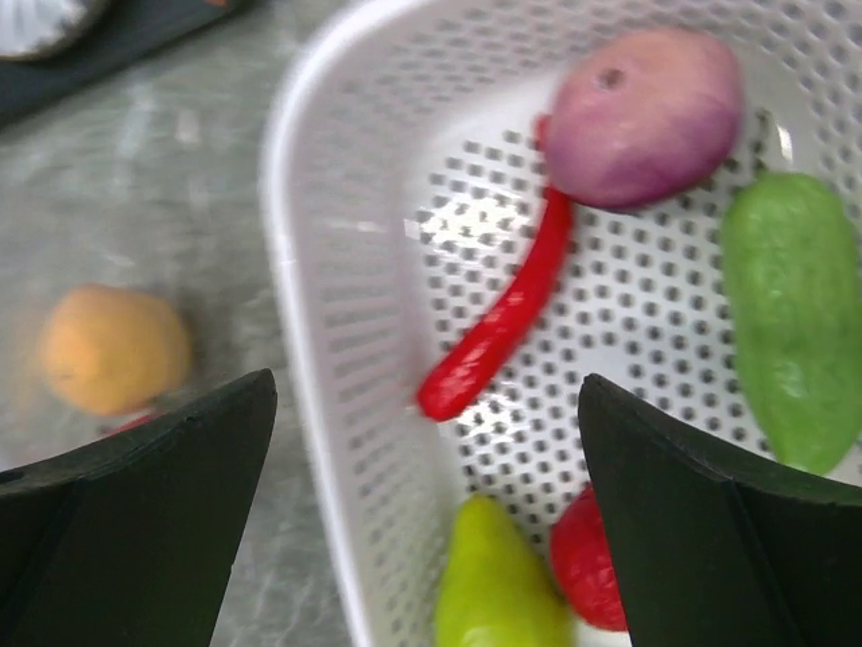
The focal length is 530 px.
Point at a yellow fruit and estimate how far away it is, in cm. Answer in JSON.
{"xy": [115, 349], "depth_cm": 29.6}
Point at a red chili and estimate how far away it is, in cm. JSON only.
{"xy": [472, 364], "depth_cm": 26.0}
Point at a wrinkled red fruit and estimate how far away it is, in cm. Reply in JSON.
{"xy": [582, 565], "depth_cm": 22.7}
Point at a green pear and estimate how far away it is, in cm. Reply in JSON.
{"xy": [499, 600], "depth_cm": 24.1}
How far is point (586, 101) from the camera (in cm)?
20.0
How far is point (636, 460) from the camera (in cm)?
10.4
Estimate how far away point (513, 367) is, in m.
0.283
